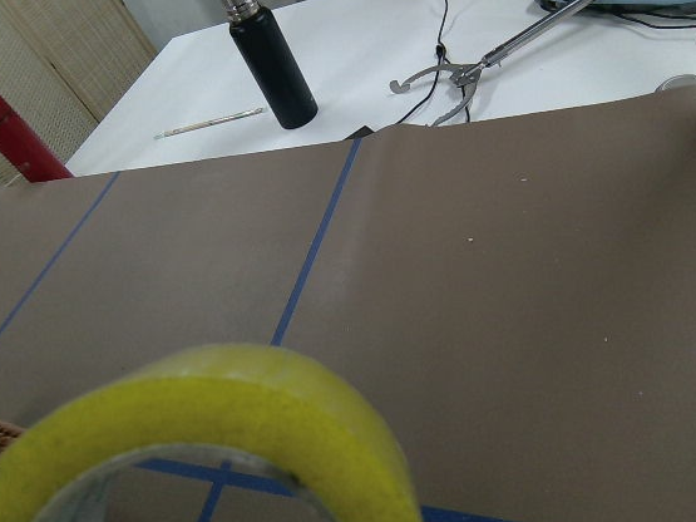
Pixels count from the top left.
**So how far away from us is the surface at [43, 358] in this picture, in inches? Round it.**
25 inches.

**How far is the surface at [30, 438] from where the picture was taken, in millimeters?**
122 millimeters.

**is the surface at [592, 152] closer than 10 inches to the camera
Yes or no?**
No.

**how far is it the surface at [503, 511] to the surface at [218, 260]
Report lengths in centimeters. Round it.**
39 centimeters.

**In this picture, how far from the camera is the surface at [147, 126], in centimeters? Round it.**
119 centimeters.

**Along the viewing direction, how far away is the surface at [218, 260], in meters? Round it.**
0.63 meters.

